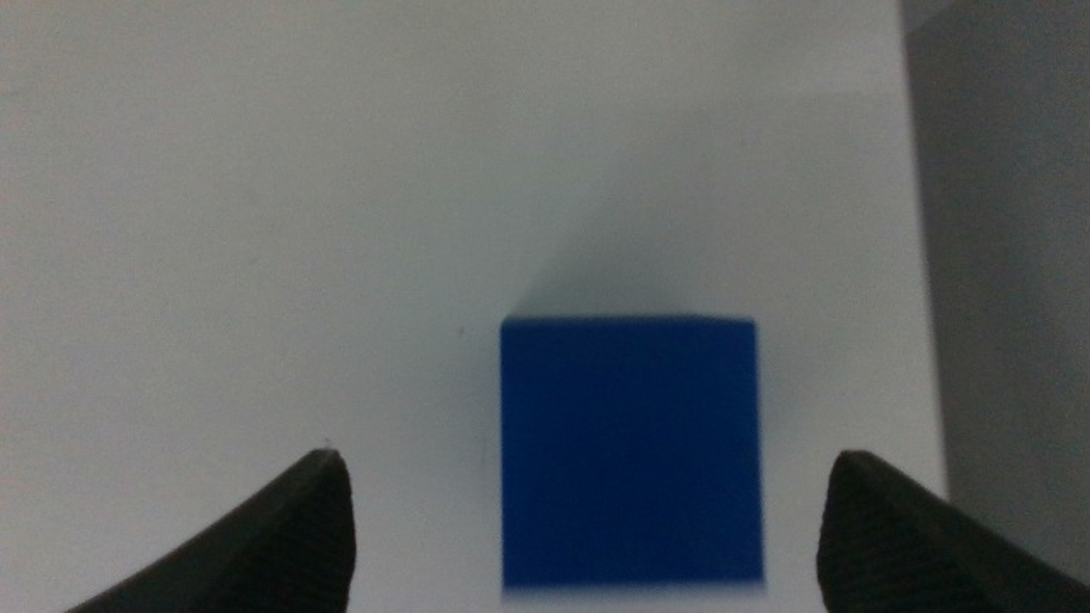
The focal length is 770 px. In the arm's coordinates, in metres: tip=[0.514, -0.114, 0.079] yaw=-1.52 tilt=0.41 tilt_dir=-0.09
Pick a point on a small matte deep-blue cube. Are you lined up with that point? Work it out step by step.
Small matte deep-blue cube: at (631, 389)
Spot straight below the gripper: (569, 494)
Gap right in the picture ≈ 0.011 m
Gap up in the picture ≈ 0.018 m
Picture right, in the arm's axes = (cos(yaw), sin(yaw)) = (cos(-1.52), sin(-1.52)) = (0.051, -0.999)
Picture up, in the arm's axes = (-sin(yaw), cos(yaw)) = (0.999, 0.051)
Move = gap right · picture right + gap up · picture up = 0.011 · (0.051, -0.999) + 0.018 · (0.999, 0.051) = (0.019, -0.010) m
New position = tip + move = (0.514, -0.114) + (0.019, -0.010) = (0.533, -0.124) m
Distance to move = √(0.019² + (-0.010)²) = 0.021 m
Lined up (within 0.02 m)? 0.021 ≥ 0.02, so no
